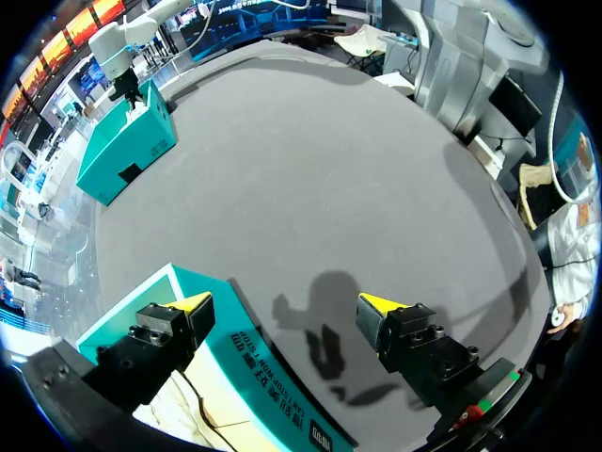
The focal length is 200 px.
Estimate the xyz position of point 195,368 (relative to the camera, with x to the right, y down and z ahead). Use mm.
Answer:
(-162, 232, 231)

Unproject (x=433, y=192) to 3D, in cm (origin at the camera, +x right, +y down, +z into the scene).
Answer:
(25.9, -6.2, 30.6)

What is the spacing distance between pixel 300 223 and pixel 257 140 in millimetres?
212

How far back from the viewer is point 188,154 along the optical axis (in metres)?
0.41

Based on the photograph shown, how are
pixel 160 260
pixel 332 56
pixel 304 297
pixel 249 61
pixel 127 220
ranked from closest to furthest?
pixel 304 297 < pixel 160 260 < pixel 127 220 < pixel 249 61 < pixel 332 56

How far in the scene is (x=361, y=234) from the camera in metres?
0.29

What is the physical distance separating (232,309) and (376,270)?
20.8 cm

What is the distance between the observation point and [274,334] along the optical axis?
25.3 centimetres

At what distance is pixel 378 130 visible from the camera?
37.1cm

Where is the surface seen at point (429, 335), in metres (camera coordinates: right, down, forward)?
(0.056, 0.046, 0.059)

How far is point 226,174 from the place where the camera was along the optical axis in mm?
365

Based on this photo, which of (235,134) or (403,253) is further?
(235,134)

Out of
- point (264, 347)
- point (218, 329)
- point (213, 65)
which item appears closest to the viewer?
point (218, 329)

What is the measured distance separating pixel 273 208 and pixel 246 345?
0.21 metres

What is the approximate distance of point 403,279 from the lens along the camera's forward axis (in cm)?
26.1

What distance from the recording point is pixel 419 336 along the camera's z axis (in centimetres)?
6.1

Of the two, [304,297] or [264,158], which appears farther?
[264,158]

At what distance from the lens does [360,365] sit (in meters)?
0.22

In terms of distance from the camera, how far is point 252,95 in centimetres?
46.9

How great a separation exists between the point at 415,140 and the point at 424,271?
0.28 meters

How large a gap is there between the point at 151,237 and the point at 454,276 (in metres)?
0.57

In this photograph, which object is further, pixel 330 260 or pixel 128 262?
pixel 128 262

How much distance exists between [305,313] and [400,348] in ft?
0.71
